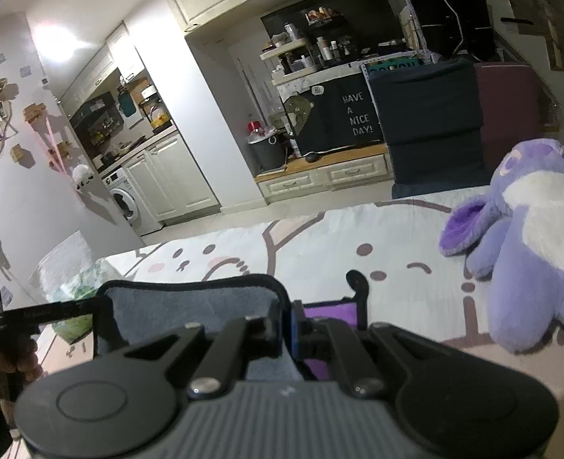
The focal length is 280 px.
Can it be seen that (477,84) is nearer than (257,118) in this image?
Yes

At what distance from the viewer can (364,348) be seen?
0.07m

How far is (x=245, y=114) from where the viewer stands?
82.55 inches

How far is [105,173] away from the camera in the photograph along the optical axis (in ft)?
8.25

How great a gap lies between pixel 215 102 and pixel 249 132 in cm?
40.7

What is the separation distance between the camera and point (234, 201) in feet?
7.62

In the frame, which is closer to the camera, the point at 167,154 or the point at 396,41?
the point at 396,41

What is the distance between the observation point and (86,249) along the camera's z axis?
0.42 m

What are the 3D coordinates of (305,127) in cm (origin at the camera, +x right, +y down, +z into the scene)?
(16.2, -72.1, 185.2)

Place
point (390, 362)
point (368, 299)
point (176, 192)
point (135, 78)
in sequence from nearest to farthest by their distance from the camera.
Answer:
point (390, 362), point (368, 299), point (135, 78), point (176, 192)

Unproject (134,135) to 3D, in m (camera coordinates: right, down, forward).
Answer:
(-1.653, -1.066, 2.674)

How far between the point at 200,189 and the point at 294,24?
158.0 centimetres

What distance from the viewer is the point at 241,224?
214.6cm

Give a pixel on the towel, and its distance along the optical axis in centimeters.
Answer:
[191, 305], 19.2 centimeters

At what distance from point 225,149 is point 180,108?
0.50m

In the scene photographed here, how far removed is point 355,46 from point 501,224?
1.81m

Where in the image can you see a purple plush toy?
(529, 246)

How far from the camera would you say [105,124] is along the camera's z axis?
2640 mm

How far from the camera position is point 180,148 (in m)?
2.13
